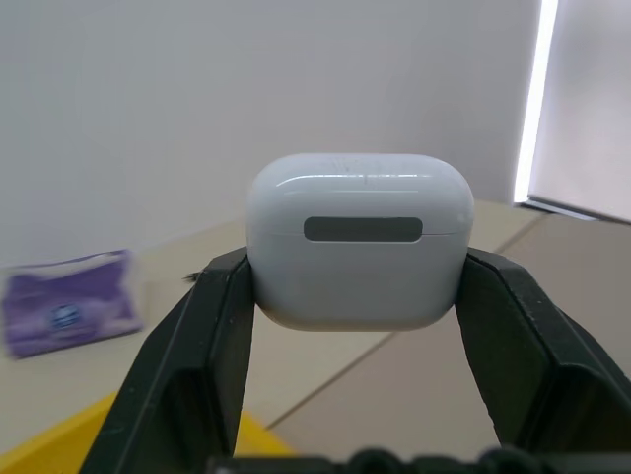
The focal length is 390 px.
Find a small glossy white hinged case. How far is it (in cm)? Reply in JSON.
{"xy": [358, 237], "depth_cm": 8.3}
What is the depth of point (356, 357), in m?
0.345
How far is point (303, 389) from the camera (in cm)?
31.3
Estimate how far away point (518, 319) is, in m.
0.066
